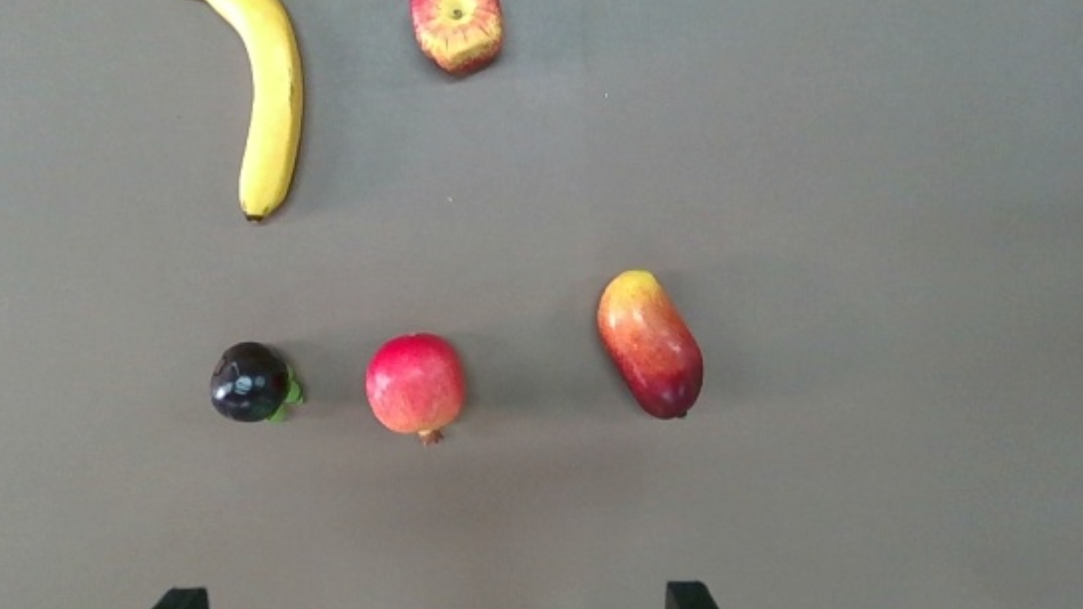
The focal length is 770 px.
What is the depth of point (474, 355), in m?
0.641
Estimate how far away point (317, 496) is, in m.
0.669
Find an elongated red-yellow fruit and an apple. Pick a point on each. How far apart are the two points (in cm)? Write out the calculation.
Elongated red-yellow fruit: at (648, 337), depth ≈ 58.9 cm
Apple: at (456, 14), depth ≈ 54.0 cm
Offset in the image plane ≈ 26.9 cm
Depth offset = 58.9 − 54.0 = 4.9 cm
Straight-line distance = √(offset in the image plane² + depth offset²) = √(26.9² + 4.9²) = 27.3 cm
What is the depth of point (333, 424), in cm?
65.5
